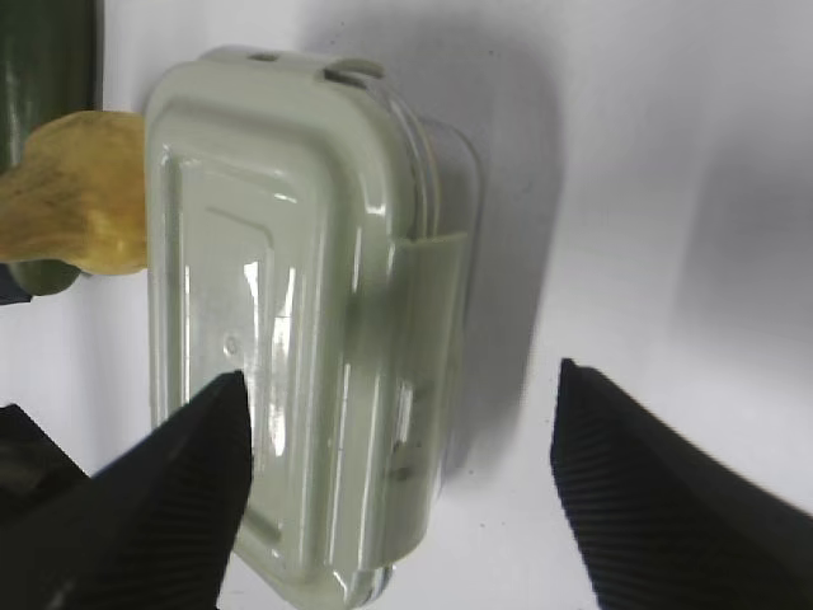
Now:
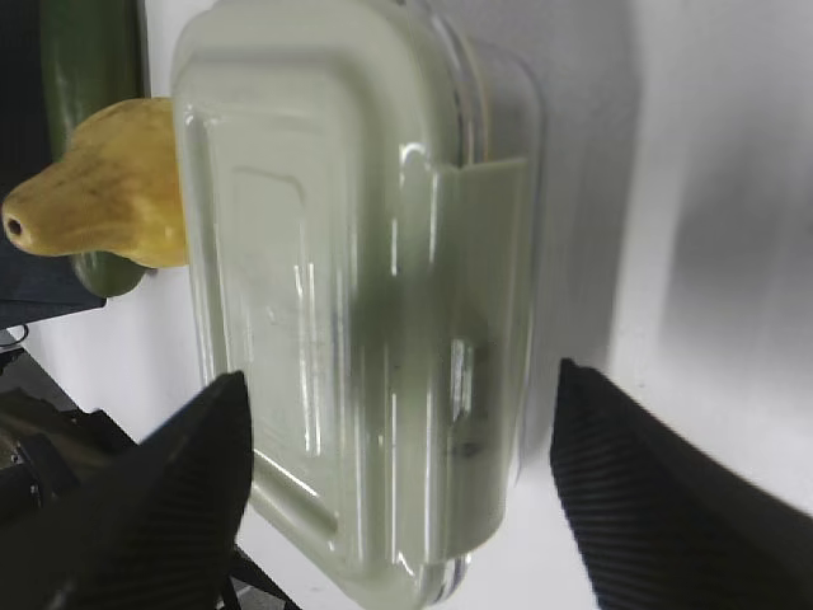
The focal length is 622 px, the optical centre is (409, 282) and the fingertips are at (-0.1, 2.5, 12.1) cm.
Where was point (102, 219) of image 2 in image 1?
[56, 229]
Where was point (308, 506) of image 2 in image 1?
[253, 518]
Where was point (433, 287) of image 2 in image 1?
[385, 337]
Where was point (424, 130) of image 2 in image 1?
[387, 208]
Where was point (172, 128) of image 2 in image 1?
[139, 155]
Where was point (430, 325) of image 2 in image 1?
[378, 367]
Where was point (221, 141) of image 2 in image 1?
[195, 183]
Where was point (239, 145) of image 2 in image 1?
[213, 189]
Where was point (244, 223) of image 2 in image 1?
[212, 257]
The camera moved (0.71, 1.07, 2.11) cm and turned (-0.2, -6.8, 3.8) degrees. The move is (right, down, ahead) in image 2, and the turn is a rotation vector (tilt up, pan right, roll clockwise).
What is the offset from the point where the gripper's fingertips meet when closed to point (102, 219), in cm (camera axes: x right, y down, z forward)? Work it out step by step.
Same point in image 1: (56, 229)
Lens distortion: small
Without the rotation = (56, 229) rotated by (0.2, 6.8, -3.8) degrees = (145, 250)
Disparity in x = 145 - 102 = 43 px
Pixels from centre = 145 - 409 = -264 px
Depth = (focal length * move right - pixels from centre * move ahead) / disparity = (622 * 0.71 - (-264) * 2.11) / 43 = (441.62 - (-557.04)) / 43 = 998.66 / 43 = 23.2 cm
Right of the camera = (x - centre x) * depth / focal length = (102 - 409) * 23.2 / 622 = -11.5 cm
Down from the camera = (y - centre y) * depth / focal length = (219 - 282) * 23.2 / 622 = -2.3 cm
From the fingertips = (right, down, depth) - fingertips = (-11.5, -2.3, 23.2) - (-0.1, 2.5, 12.1) = (-11.4, -4.8, 11.1) cm
Between the fingers? no
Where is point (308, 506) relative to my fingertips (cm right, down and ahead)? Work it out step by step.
Same point in image 1: (253, 518)
Lens distortion: small
Without the rotation = (253, 518) rotated by (0.2, 6.8, -3.8) degrees = (345, 518)
Disparity in x = 345 - 308 = 37 px
Pixels from centre = 345 - 409 = -64 px
Depth = (focal length * move right - pixels from centre * move ahead) / disparity = (622 * 0.71 - (-64) * 2.11) / 37 = (441.62 - (-135.04)) / 37 = 576.66 / 37 = 15.6 cm
Right of the camera = (x - centre x) * depth / focal length = (308 - 409) * 15.6 / 622 = -2.5 cm
Down from the camera = (y - centre y) * depth / focal length = (506 - 282) * 15.6 / 622 = 5.6 cm
From the fingertips = (right, down, depth) - fingertips = (-2.5, 5.6, 15.6) - (-0.1, 2.5, 12.1) = (-2.4, 3.1, 3.5) cm
Between the fingers? no
